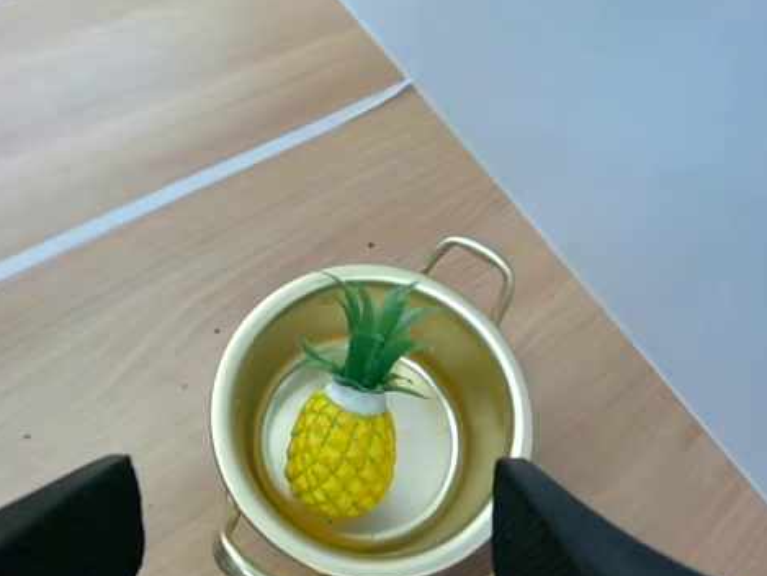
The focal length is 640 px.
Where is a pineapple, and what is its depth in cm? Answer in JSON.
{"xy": [342, 439], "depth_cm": 32.1}
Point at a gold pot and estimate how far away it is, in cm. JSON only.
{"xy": [473, 423], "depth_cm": 38.1}
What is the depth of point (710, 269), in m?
0.36
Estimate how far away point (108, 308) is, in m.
0.39
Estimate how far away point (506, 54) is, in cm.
41.5
